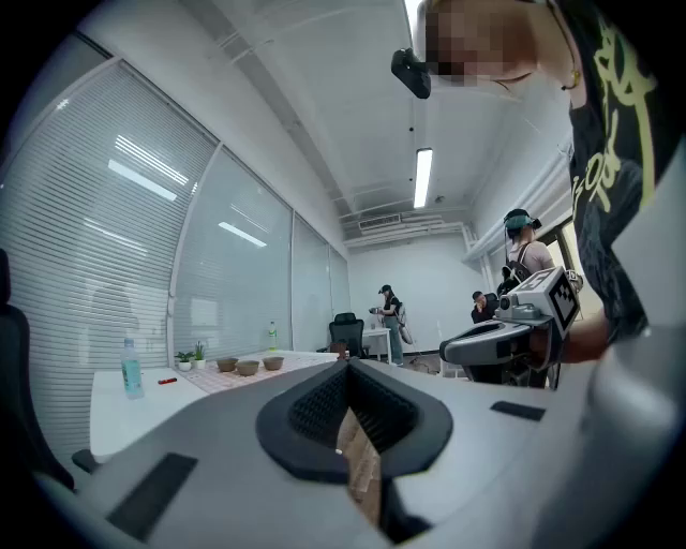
- Of the bowls at pixel (248,369) and point (447,169), which one is farther from the camera?
- point (447,169)
- In this picture, how far from the camera is point (430,146)?
- 1.94 m
- Quick one: depth of point (287,295)?
- 1.61 m
- Work out how far point (292,277) is from the camera's viewpoint.
- 1.70 m
- how far the bowls at pixel (248,369) from point (333,307)
- 2.13 m
- Which is nearer to us in this shot, point (457,310) or point (211,326)?
- point (211,326)
